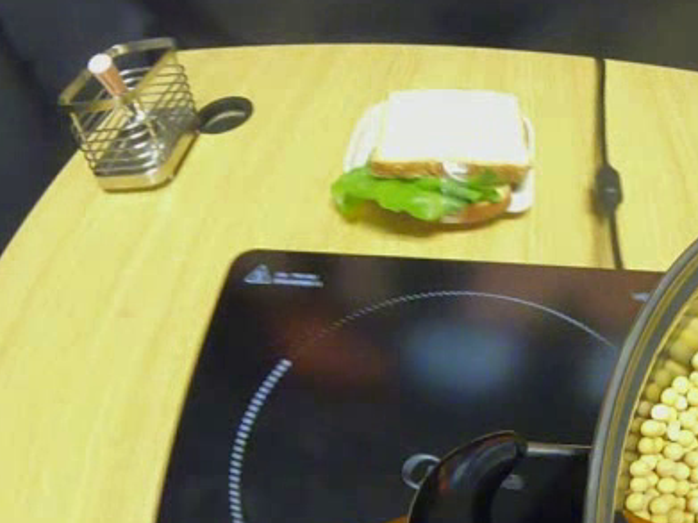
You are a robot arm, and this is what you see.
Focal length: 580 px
estimated depth of the spot at pixel (x=191, y=468): 0.226 m
distance camera to the cooktop near (x=345, y=400): 0.234 m
the spot at pixel (x=272, y=181) distance from viewpoint: 0.425 m
farther-by the spot at pixel (x=74, y=445) vs the spot at pixel (x=290, y=422): 0.063 m
straight-line distance the spot at pixel (x=272, y=181) to the cooktop near (x=345, y=400): 0.240 m
the spot at pixel (x=695, y=357) distance to camera: 0.162 m
the spot at pixel (x=520, y=402) or the spot at pixel (x=465, y=257) nearer camera: the spot at pixel (x=520, y=402)
the spot at pixel (x=191, y=468) to the spot at pixel (x=465, y=257) straight line: 0.216 m
